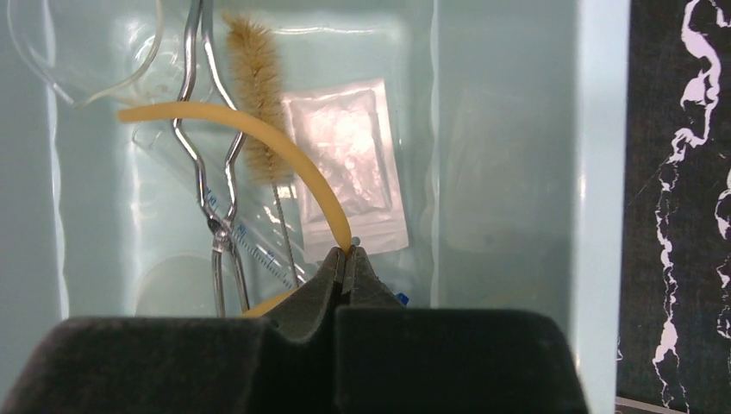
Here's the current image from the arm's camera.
The distance from the tan-bristled brush located at (x=258, y=86) to the white packet located at (x=349, y=159) is 2.5 inches.
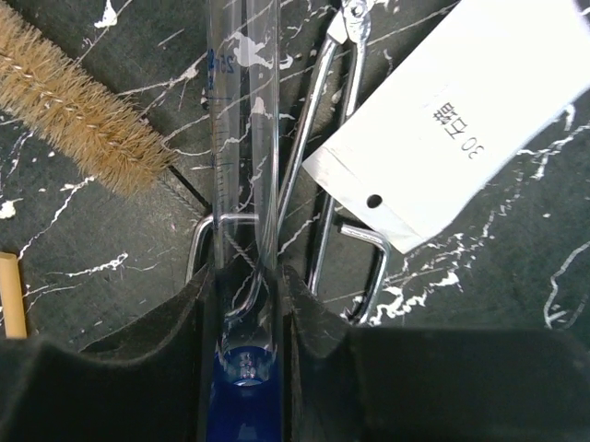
The distance from the white packet located at (x=457, y=120) to the surface at (x=241, y=139) is 2.9 inches.
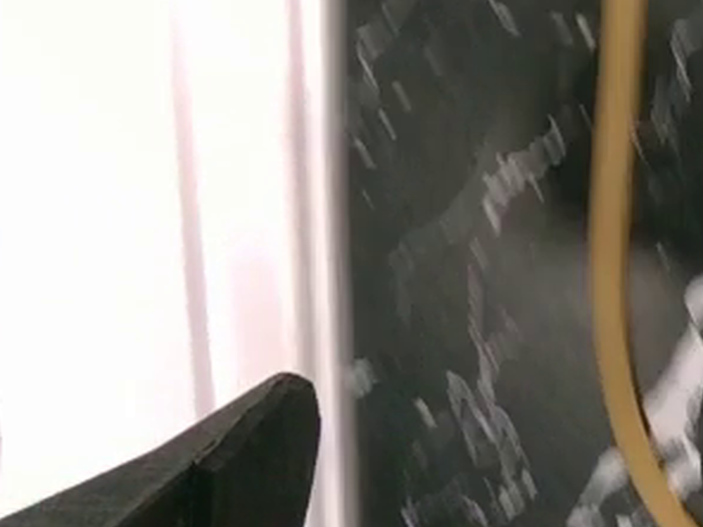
The distance from the tubing located at (x=621, y=172) to the surface at (x=502, y=423) is 2.8 inches.
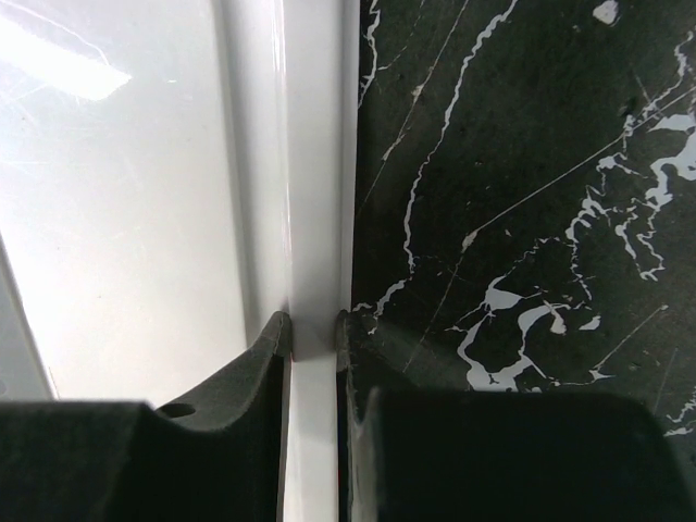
The distance from the lid located at (x=97, y=196) to the surface at (x=298, y=472) is 4.6 inches.
